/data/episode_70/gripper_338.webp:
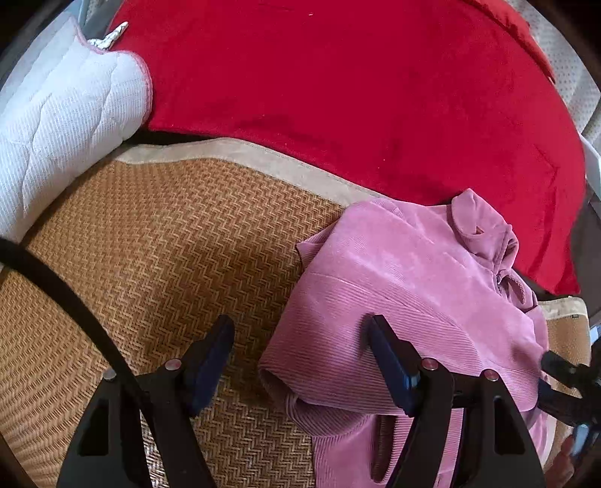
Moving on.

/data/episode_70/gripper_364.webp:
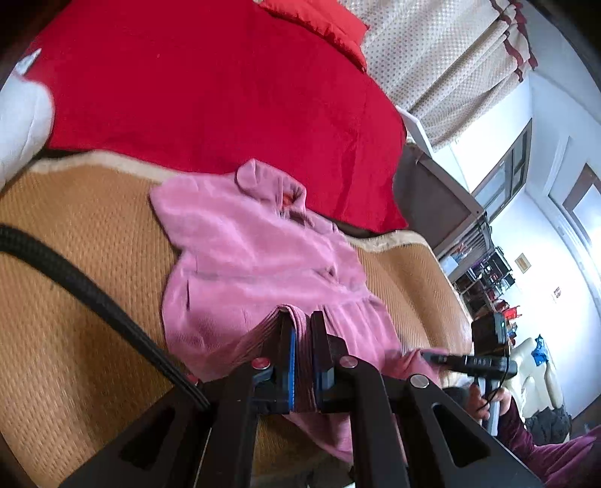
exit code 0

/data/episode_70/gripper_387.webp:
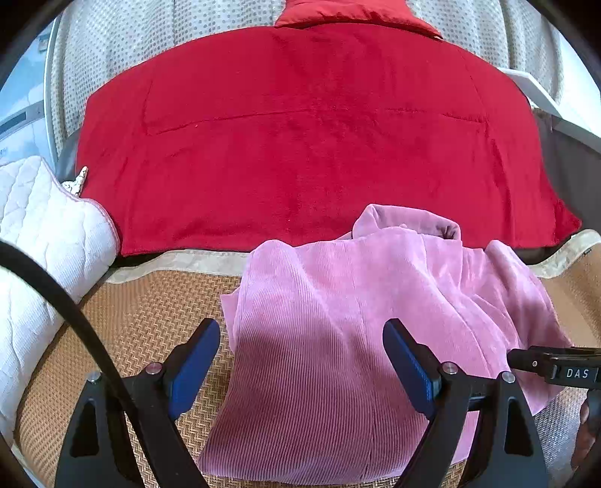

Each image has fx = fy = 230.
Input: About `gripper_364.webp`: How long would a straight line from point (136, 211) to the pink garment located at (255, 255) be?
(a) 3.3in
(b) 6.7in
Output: b
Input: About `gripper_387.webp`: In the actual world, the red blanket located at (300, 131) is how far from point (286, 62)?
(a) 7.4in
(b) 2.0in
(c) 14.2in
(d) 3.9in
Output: a
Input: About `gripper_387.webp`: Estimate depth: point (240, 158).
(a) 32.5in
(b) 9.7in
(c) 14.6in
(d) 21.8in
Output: c
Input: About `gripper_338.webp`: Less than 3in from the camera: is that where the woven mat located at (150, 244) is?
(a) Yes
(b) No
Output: b
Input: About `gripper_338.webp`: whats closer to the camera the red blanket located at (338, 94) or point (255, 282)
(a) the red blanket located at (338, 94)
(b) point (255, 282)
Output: b
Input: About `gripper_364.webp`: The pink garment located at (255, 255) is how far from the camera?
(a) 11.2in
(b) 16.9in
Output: a
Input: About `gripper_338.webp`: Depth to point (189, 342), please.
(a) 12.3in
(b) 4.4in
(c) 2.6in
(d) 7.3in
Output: b
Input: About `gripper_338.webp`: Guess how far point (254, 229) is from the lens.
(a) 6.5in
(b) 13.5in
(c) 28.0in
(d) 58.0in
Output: a
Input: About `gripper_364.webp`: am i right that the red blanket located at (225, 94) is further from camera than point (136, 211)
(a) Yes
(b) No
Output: a
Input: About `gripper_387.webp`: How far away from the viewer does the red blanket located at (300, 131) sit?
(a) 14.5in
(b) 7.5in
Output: a
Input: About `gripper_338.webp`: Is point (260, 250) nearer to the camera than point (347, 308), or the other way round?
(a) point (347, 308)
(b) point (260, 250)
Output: a
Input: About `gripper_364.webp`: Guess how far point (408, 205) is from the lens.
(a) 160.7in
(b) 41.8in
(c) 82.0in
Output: b
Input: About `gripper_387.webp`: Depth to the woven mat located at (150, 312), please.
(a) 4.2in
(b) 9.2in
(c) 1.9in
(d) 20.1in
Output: b
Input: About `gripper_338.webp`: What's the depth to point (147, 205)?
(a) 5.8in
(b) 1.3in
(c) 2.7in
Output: a
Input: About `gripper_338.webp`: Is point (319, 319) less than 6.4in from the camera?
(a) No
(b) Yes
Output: b
